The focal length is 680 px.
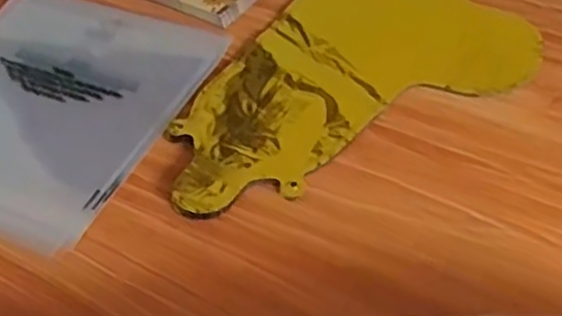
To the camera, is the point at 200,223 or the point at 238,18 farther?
the point at 238,18

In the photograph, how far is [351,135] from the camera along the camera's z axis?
17.32 inches

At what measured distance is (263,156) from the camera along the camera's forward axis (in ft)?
1.421

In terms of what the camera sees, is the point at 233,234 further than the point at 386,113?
No

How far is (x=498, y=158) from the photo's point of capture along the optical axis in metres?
0.418

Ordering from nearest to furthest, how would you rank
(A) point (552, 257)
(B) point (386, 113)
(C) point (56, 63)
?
1. (A) point (552, 257)
2. (B) point (386, 113)
3. (C) point (56, 63)

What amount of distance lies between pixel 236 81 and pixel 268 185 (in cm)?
9.5

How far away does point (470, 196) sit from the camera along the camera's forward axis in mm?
400

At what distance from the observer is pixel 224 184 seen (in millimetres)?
419

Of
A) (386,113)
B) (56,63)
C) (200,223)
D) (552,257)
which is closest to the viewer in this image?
(552,257)

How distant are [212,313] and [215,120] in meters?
0.126

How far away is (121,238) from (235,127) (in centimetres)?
10.3

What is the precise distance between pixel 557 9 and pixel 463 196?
7.66 inches

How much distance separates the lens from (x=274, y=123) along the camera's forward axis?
451 mm

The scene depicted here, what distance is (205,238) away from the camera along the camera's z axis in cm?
40.6

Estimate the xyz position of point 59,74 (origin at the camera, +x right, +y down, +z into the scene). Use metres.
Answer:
(-0.164, -0.062, 0.501)

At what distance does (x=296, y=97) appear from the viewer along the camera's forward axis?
0.465 meters

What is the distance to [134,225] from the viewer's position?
40.7cm

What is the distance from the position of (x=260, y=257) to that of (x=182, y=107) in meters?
0.130

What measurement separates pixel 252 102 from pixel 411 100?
0.109 metres

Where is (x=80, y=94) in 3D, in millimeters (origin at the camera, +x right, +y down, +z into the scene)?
(-145, -46, 489)

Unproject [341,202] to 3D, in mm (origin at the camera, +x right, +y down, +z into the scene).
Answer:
(36, 26, 410)
